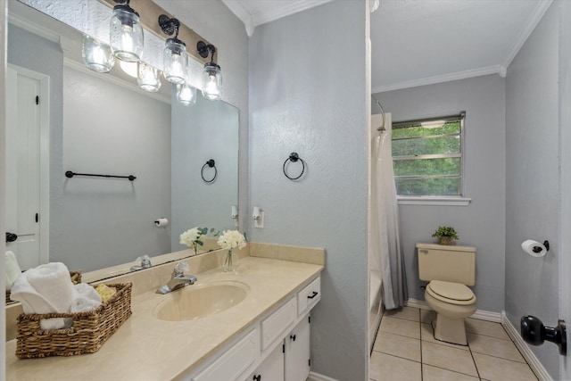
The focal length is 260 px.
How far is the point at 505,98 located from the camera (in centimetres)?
254

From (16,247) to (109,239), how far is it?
0.30 metres

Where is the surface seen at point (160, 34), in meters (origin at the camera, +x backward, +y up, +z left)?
(-1.33, 0.80, 0.64)

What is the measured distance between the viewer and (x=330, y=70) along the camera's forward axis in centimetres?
168

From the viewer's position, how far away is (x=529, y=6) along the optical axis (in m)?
1.80

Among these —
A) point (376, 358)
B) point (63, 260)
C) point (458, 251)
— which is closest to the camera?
point (63, 260)

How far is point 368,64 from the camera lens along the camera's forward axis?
162 centimetres

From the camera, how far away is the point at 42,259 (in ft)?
3.04

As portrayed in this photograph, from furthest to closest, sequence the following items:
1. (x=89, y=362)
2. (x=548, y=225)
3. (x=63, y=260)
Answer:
(x=548, y=225), (x=63, y=260), (x=89, y=362)

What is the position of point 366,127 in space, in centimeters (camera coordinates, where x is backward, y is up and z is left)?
(-158, 39, -49)

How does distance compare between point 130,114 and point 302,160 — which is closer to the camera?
point 130,114

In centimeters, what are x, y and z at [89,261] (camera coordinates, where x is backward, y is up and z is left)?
(-107, -30, 81)

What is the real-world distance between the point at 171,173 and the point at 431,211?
8.74ft

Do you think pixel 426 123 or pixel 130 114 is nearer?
pixel 130 114

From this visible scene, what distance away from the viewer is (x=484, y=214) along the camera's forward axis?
2.62 metres

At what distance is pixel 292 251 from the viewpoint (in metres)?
1.78

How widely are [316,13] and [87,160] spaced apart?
1612 mm

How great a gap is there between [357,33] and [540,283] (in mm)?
2135

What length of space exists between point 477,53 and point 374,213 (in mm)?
1754

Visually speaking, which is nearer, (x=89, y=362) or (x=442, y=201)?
(x=89, y=362)

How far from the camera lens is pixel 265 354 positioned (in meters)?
1.09

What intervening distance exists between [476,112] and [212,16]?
2655 mm

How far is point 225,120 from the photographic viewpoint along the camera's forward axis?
5.77ft
